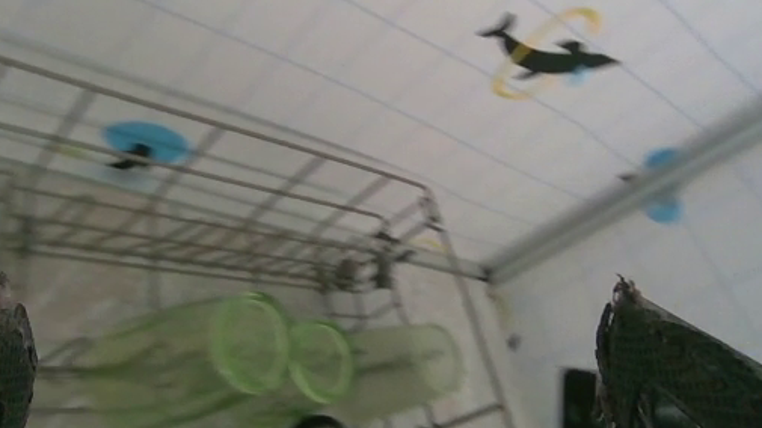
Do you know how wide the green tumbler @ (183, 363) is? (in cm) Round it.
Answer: 7 centimeters.
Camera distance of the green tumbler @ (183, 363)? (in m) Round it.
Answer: 0.35 meters.
